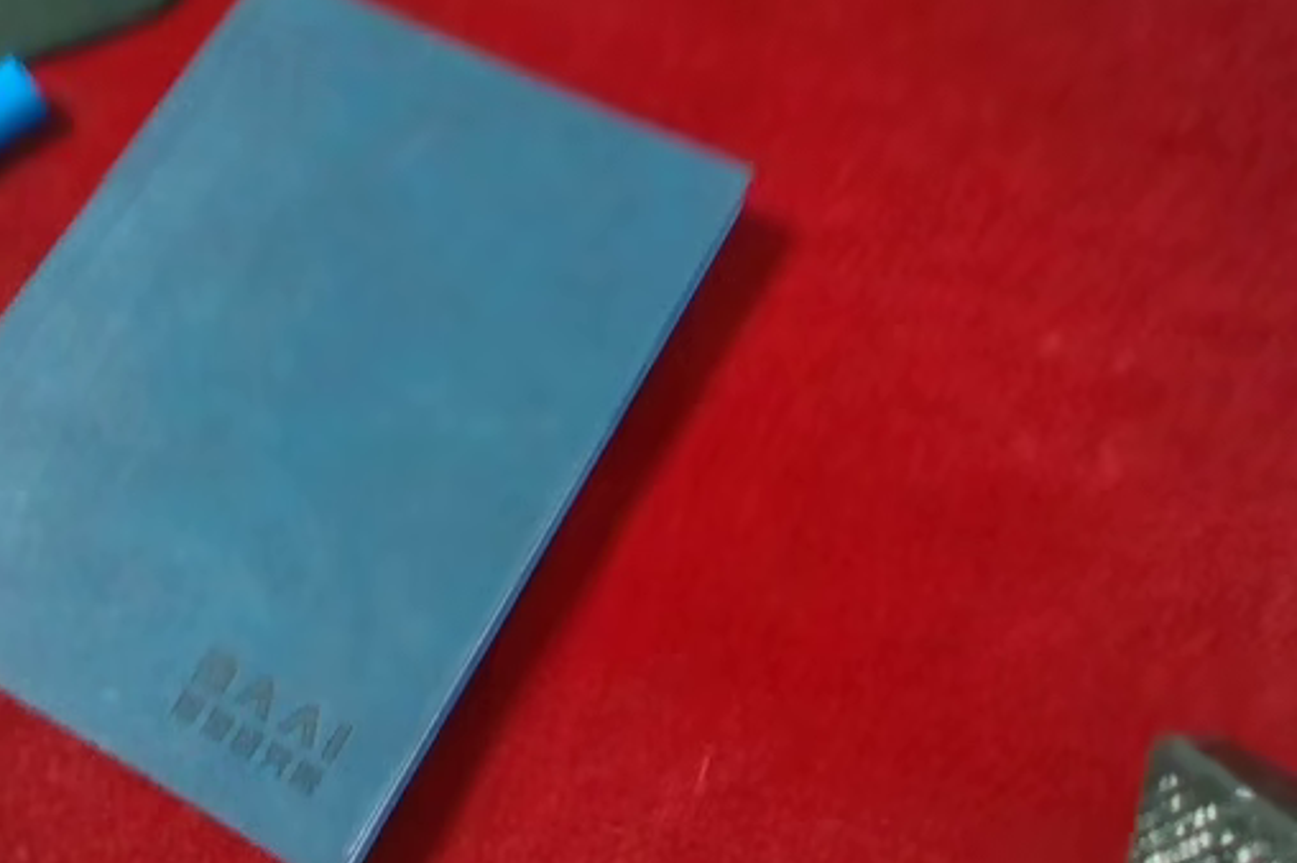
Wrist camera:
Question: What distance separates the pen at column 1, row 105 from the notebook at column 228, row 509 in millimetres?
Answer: Roughly 140 mm.

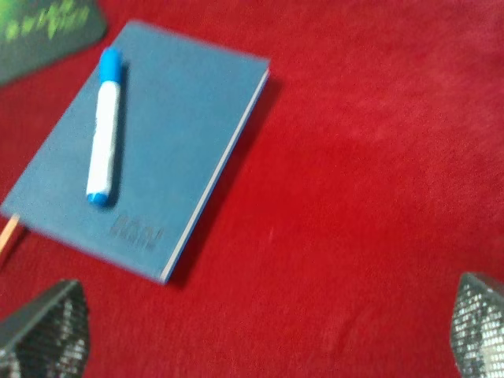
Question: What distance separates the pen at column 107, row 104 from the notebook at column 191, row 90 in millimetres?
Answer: Roughly 74 mm.

